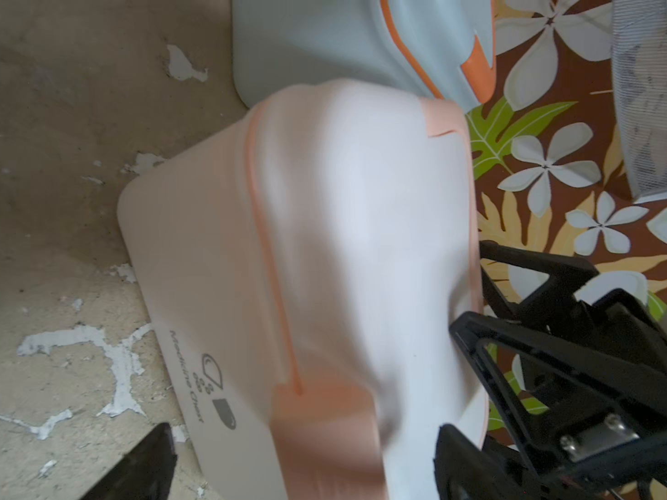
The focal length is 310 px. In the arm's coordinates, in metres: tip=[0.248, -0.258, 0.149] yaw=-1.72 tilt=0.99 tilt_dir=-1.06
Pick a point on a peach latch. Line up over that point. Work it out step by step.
Peach latch: at (324, 454)
Where the gripper would land: (306, 443)
Gap right in the picture ≈ 0.005 m
Gap up in the picture ≈ -0.003 m
Picture right, in the arm's axes = (cos(yaw), sin(yaw)) = (cos(-1.72), sin(-1.72)) = (-0.149, -0.989)
Picture up, in the arm's axes = (-sin(yaw), cos(yaw)) = (0.989, -0.149)
Move = gap right × picture right + gap up × picture up = 0.005 × (-0.149, -0.989) + (-0.003) × (0.989, -0.149) = (-0.004, -0.004) m
New position = tip + move = (0.248, -0.258) + (-0.004, -0.004) = (0.244, -0.262) m
Distance to move = √((-0.004)² + (-0.004)²) = 0.006 m
Lined up before moving (within 0.02 m)? 0.006 < 0.02, so yes
